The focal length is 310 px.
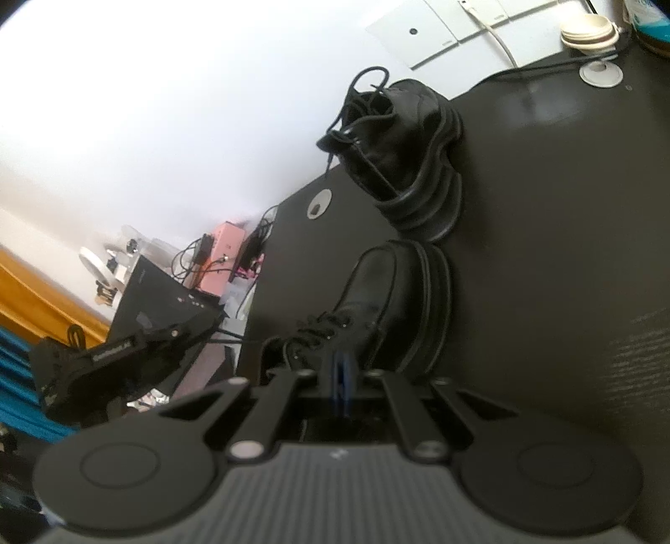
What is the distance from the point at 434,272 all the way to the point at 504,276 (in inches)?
2.39

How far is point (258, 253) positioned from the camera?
70.9cm

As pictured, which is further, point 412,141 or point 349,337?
point 412,141

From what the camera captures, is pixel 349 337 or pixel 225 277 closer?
pixel 349 337

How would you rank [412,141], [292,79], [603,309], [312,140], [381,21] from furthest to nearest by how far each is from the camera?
[312,140], [292,79], [381,21], [412,141], [603,309]

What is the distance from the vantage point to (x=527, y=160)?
245 mm

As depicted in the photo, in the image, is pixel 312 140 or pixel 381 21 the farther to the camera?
pixel 312 140

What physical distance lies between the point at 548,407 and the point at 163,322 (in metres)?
0.743

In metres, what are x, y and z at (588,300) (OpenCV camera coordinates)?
(0.178, 0.011, 0.167)

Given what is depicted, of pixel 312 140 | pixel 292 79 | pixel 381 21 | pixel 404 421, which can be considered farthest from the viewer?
pixel 312 140

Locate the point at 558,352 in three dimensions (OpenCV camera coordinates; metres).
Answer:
(0.154, 0.047, 0.172)

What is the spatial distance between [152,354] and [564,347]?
315mm

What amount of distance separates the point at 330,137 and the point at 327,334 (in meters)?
0.154

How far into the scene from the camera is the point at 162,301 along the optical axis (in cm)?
63.4

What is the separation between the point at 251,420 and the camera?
0.065 metres

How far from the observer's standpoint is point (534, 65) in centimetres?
26.7

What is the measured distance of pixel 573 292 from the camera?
17.8 cm

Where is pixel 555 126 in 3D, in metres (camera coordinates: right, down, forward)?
(0.223, -0.162, 0.227)

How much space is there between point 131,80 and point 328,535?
2.170 feet

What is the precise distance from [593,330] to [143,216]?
1.022 meters

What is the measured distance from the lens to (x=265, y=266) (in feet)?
1.880

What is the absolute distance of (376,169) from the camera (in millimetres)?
248

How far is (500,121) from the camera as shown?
0.288 meters
